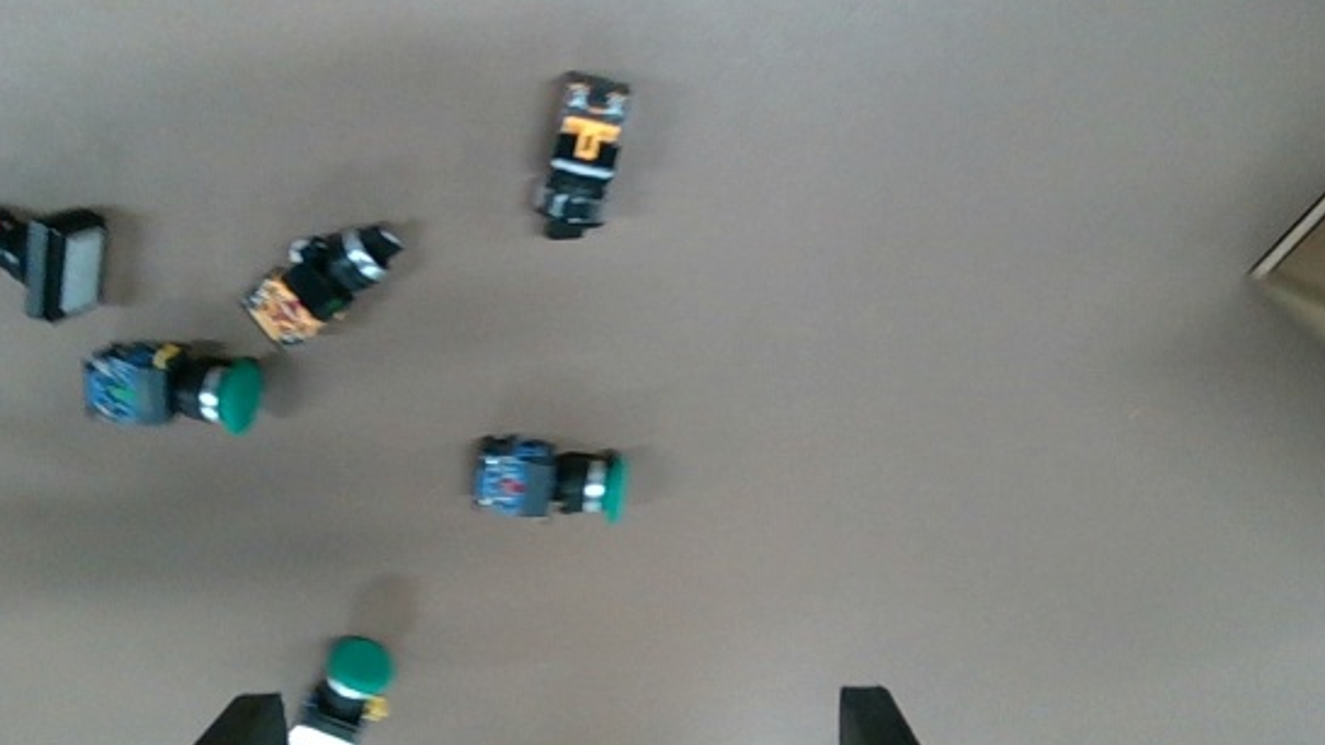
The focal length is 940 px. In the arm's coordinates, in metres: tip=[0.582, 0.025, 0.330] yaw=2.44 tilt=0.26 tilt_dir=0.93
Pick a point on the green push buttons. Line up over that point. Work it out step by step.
Green push buttons: at (549, 481)
Where the gripper would land: (587, 240)
Error right in the image: about -0.022 m
Error up in the image: about -0.123 m
Image right, in the arm's axes = (cos(yaw), sin(yaw)) = (cos(2.44), sin(2.44)) = (-0.764, 0.645)
Image up, in the arm's axes = (-sin(yaw), cos(yaw)) = (-0.645, -0.764)
Move = error right * image right + error up * image up = -0.022 * (-0.764, 0.645) + (-0.123) * (-0.645, -0.764) = (0.096, 0.080) m
New position = tip + move = (0.582, 0.025) + (0.096, 0.080) = (0.678, 0.105) m
Distance to move = sqrt(0.096^2 + 0.080^2) = 0.125 m
Lined up before moving (within 0.02 m)? 0.125 >= 0.02, so no
